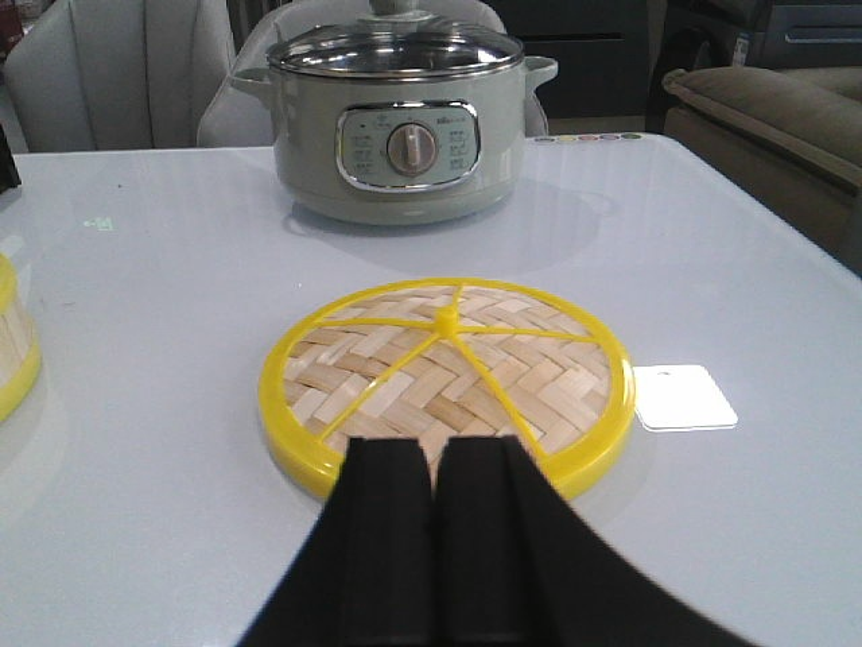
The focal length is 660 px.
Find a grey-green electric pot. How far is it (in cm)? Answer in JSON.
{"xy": [396, 107], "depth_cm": 53.4}
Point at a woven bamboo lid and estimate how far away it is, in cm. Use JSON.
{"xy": [428, 360], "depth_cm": 36.9}
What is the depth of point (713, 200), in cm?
67.1
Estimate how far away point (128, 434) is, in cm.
37.7
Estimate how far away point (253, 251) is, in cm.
58.3
